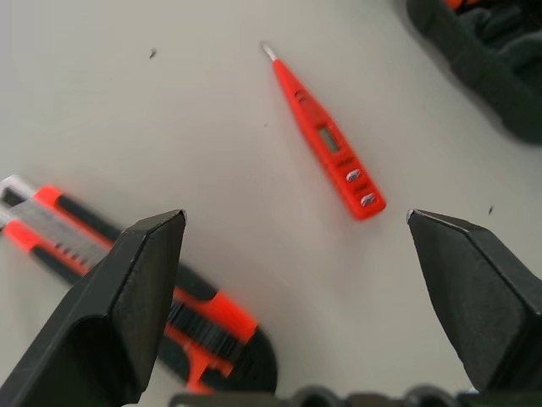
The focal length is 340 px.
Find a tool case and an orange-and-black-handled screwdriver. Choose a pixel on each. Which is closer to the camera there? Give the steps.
Tool case: at (489, 38), depth ≈ 18.8 cm
Orange-and-black-handled screwdriver: at (360, 194), depth ≈ 16.0 cm
Compare the depths: 16.0 < 18.8
Closer: orange-and-black-handled screwdriver
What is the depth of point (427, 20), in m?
0.190
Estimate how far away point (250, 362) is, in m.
0.135
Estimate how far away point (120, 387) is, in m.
0.066
